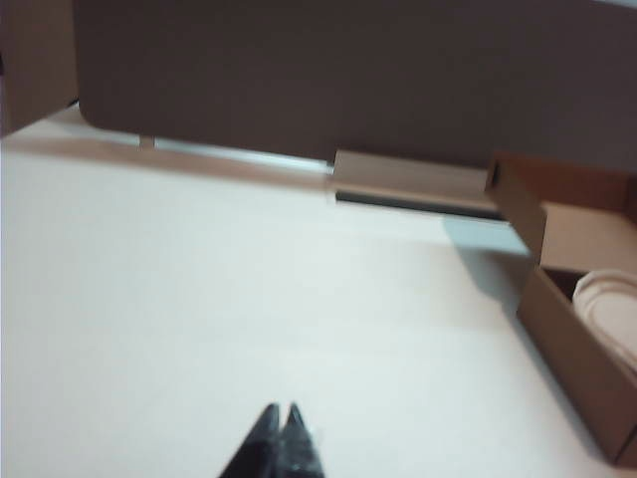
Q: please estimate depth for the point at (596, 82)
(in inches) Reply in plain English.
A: The camera sees the point at (596, 82) at a depth of 28.7in.
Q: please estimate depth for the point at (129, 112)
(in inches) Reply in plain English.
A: The camera sees the point at (129, 112) at a depth of 29.5in.
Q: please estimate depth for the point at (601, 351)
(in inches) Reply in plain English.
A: The camera sees the point at (601, 351) at a depth of 13.6in.
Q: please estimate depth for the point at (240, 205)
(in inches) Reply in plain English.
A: The camera sees the point at (240, 205) at a depth of 24.6in.
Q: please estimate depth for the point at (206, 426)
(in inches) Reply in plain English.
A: The camera sees the point at (206, 426) at a depth of 11.8in.
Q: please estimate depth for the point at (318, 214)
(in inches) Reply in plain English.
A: The camera sees the point at (318, 214) at a depth of 25.3in.
